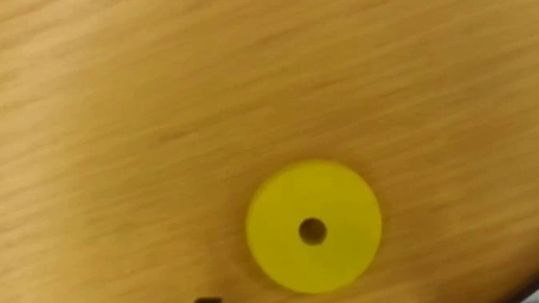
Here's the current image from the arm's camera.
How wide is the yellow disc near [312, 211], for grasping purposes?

36 millimetres

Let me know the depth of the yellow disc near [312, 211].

156 millimetres

